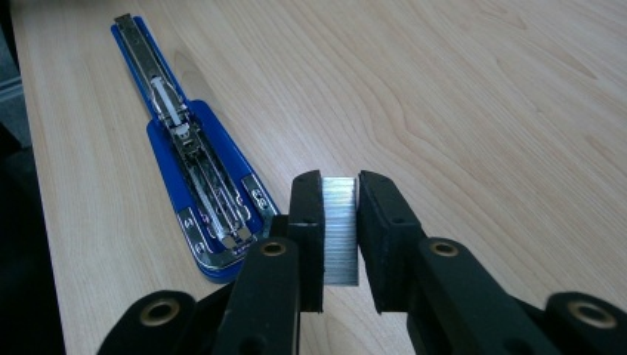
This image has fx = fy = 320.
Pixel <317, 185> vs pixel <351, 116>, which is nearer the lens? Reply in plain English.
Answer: From the camera's viewpoint, the closer of pixel <317, 185> and pixel <351, 116> is pixel <317, 185>.
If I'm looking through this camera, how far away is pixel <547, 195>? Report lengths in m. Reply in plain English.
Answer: The z-distance from the camera to pixel <547, 195> is 0.21 m.
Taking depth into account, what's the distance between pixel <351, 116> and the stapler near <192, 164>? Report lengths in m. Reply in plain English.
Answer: The distance of pixel <351, 116> from the stapler near <192, 164> is about 0.12 m.
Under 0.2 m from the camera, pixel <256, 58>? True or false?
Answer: false
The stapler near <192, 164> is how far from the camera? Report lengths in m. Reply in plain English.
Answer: The distance from the camera to the stapler near <192, 164> is 0.20 m.
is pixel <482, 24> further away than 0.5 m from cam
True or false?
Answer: false
